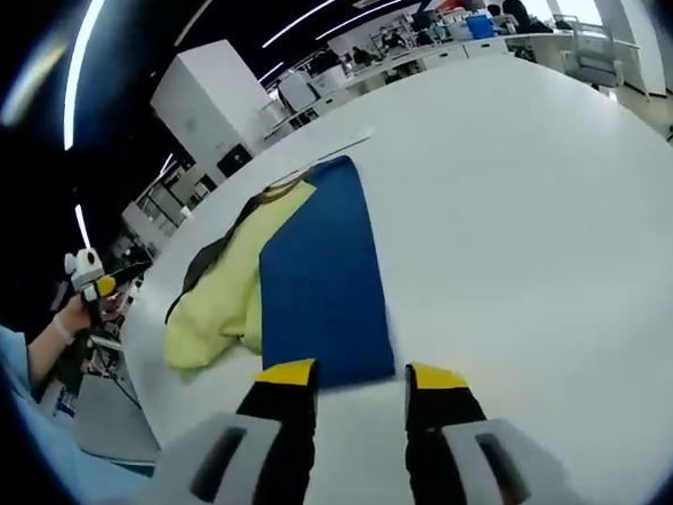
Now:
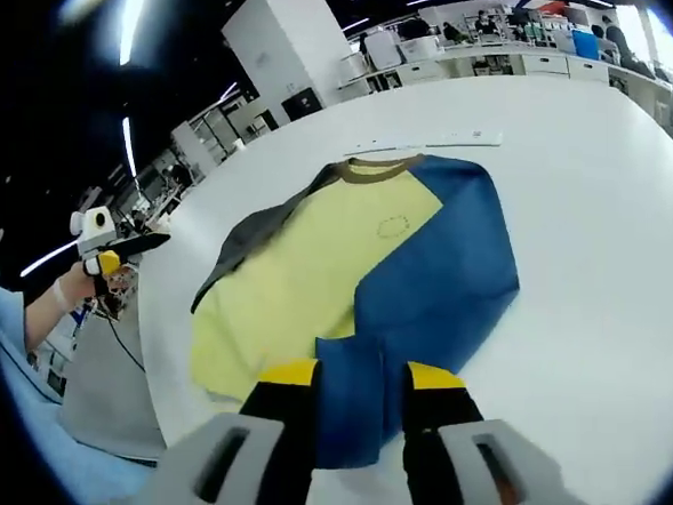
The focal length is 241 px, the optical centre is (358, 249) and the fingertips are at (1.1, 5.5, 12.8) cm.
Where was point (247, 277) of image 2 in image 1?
[203, 289]
